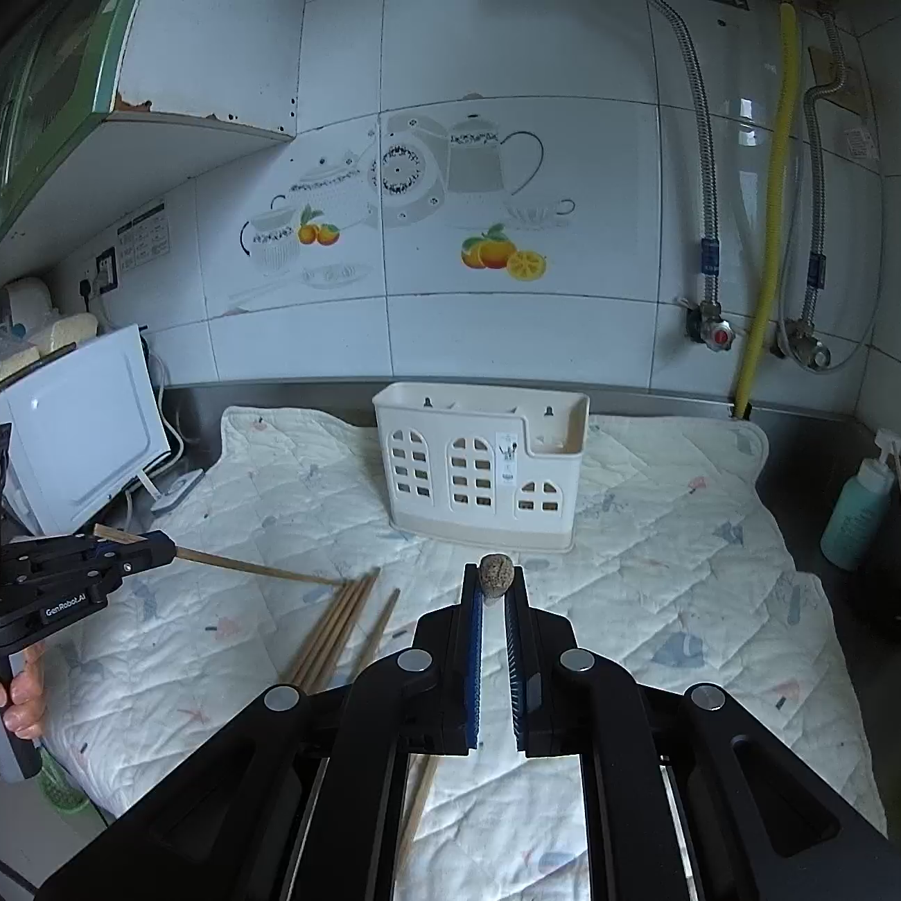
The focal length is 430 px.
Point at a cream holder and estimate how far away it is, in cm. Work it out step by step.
Position in the image: (482, 471)
Opposite edges: (383, 460), (578, 473)
Size in the image = √((578 − 383)² + (473 − 460)²) = 195 px
True size ≈ 18.7 cm
Depth = focal length × true size / size in the image = 430 × 18.7 / 195 = 41.2 cm
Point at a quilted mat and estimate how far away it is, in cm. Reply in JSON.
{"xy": [662, 590], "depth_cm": 35.5}
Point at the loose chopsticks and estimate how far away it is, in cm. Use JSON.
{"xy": [337, 624], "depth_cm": 32.5}
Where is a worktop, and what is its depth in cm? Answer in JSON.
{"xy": [815, 416], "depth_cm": 43.7}
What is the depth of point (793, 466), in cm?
47.1
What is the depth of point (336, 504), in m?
0.488
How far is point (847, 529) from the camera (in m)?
0.344
